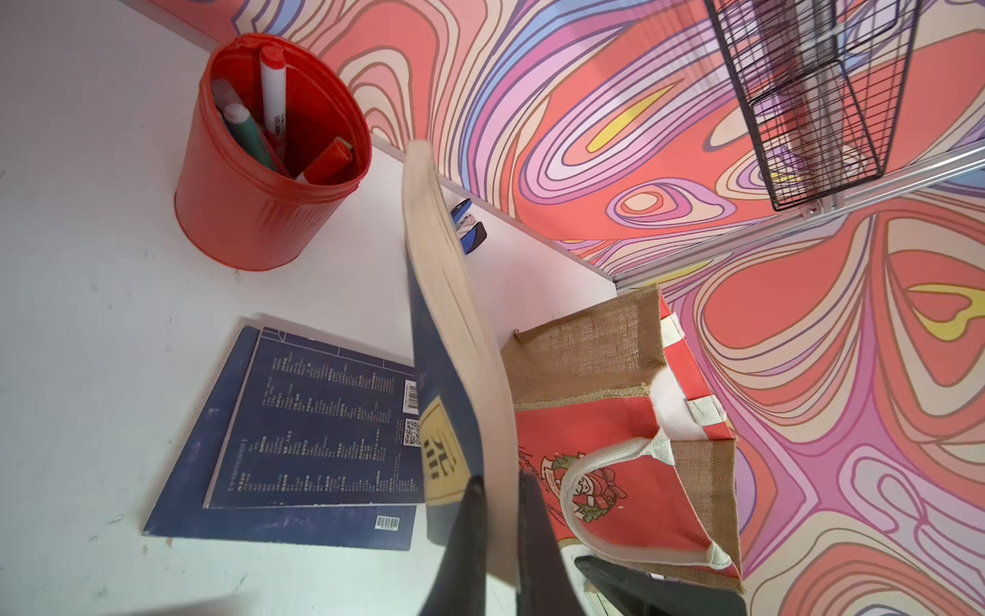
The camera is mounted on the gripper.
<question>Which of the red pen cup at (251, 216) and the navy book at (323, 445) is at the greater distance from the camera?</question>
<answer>The navy book.</answer>
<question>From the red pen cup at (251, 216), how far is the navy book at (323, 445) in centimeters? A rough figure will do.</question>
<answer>Roughly 19 centimetres.</answer>
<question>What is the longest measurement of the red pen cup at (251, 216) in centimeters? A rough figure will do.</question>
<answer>Roughly 17 centimetres.</answer>
